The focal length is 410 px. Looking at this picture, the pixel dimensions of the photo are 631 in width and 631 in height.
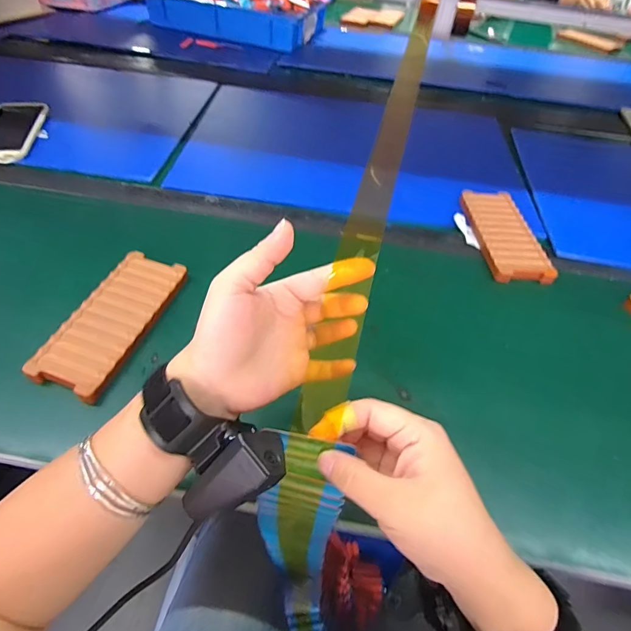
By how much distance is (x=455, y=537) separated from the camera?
22.2 centimetres

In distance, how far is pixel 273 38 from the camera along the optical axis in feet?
3.18

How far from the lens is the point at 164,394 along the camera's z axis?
244 millimetres

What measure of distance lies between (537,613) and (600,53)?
166.6 cm

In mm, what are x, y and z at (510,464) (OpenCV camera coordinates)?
(177, 135, 385)

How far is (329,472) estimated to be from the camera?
25.4cm

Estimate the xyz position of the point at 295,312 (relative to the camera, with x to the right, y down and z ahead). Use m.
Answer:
(-0.015, -0.002, 0.295)

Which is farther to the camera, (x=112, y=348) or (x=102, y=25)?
(x=102, y=25)

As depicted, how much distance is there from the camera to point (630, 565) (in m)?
0.34

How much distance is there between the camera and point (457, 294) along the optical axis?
20.13 inches

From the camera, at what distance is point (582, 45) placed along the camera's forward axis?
1.37 m

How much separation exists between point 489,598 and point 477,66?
4.253 ft

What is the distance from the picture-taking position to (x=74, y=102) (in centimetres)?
129.9

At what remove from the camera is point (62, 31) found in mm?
1033

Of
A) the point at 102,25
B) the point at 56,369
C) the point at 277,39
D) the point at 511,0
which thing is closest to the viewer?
the point at 56,369

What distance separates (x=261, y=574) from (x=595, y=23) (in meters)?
1.82

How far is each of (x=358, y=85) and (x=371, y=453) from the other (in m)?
0.93

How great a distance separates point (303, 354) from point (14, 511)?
20.8 centimetres

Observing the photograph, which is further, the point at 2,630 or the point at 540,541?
the point at 540,541

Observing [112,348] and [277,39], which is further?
[277,39]

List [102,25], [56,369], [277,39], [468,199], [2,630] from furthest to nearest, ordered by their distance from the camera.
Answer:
[102,25] → [277,39] → [468,199] → [56,369] → [2,630]

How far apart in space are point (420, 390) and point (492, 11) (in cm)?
163.6

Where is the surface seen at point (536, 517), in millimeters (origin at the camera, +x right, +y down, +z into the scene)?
(183, 168, 356)
